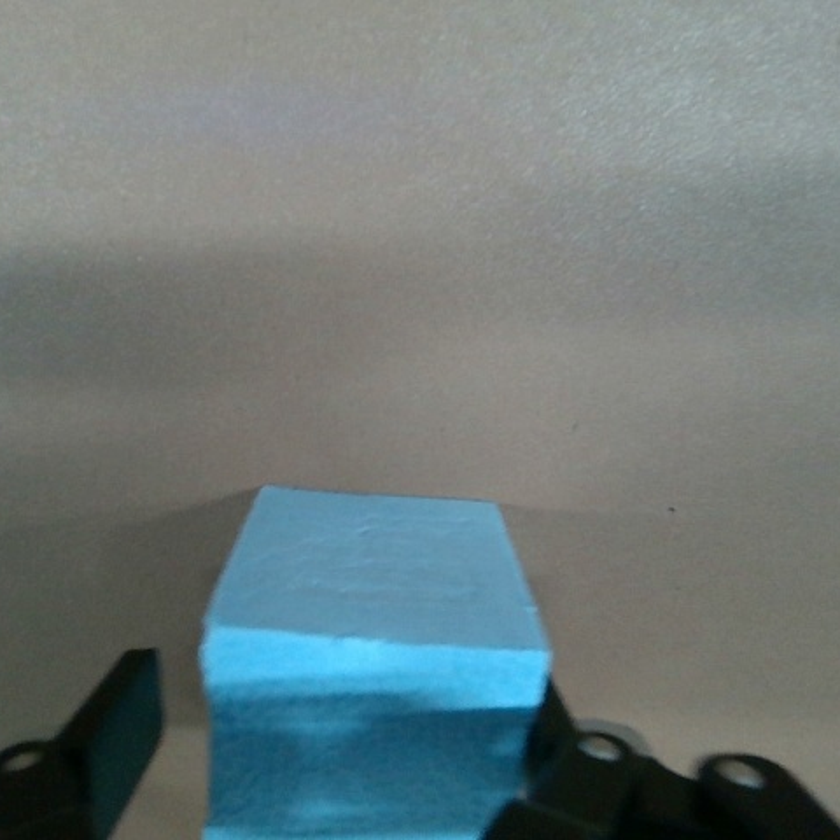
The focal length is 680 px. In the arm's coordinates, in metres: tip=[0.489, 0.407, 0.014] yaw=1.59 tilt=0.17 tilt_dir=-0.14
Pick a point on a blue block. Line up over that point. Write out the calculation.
Blue block: pixel (378, 660)
Where the gripper would land: (332, 669)
Offset right in the picture ~ 0.012 m
Offset up in the picture ~ 0.033 m
Picture right, in the arm's axes = (cos(yaw), sin(yaw)) = (cos(1.59), sin(1.59)) = (-0.019, 1.000)
Picture up, in the arm's axes = (-sin(yaw), cos(yaw)) = (-1.000, -0.019)
Move = offset right * picture right + offset up * picture up = 0.012 * (-0.019, 1.000) + 0.033 * (-1.000, -0.019) = (-0.033, 0.011) m
Goal = tip + move = (0.489, 0.407) + (-0.033, 0.011) = (0.456, 0.418) m
Distance to move = sqrt((-0.033)**2 + 0.011**2) = 0.035 m
Lined up before the move (within 0.02 m)? 0.035 >= 0.02, so no
